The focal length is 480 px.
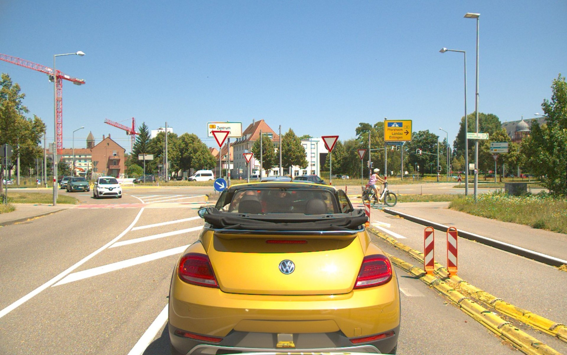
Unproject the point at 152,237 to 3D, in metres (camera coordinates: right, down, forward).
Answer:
(-3.46, 1.52, 12.21)

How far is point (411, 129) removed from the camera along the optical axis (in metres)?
28.0

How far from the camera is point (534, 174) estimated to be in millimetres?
24240

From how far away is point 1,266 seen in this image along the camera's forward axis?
8593mm

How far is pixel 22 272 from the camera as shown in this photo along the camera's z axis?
787 cm

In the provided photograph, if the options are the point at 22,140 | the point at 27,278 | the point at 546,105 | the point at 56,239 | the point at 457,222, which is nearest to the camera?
the point at 27,278

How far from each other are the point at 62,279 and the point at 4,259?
3.04m

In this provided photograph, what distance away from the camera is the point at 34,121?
34994 mm

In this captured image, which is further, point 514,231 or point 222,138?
point 222,138

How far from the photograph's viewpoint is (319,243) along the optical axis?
3.47 m

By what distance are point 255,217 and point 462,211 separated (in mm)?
16234

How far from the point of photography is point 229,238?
3503mm

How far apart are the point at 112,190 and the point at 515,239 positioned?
99.7 ft

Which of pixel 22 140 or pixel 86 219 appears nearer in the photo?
pixel 86 219

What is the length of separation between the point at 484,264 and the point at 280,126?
68.7 m

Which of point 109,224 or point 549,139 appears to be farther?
point 549,139

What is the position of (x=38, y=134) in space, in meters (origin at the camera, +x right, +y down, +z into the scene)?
(-18.45, -2.84, 35.18)

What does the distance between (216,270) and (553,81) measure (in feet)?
82.2

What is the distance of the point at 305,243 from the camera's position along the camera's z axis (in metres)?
3.51

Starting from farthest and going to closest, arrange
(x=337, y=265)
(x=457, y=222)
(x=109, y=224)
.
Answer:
(x=109, y=224) → (x=457, y=222) → (x=337, y=265)

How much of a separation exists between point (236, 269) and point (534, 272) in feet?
20.9

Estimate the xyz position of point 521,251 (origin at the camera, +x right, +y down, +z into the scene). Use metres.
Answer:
(4.80, 1.51, 9.84)

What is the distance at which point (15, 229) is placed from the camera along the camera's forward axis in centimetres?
1545
